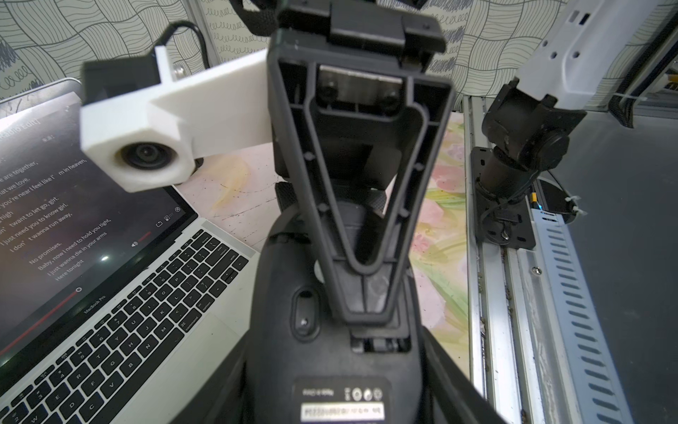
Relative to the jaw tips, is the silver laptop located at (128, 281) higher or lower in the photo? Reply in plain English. The silver laptop located at (128, 281) is higher in the photo.
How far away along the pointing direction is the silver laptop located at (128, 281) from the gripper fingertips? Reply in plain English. Along where the gripper points, the separation between its tips and the silver laptop located at (128, 281) is 17.0 cm.
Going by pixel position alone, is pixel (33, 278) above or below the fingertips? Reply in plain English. Pixel (33, 278) appears above the fingertips in the photo.
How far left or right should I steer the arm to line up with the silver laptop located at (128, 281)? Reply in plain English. Lining my fingers up with the silver laptop located at (128, 281) takes a sideways move of 26.5 cm left.
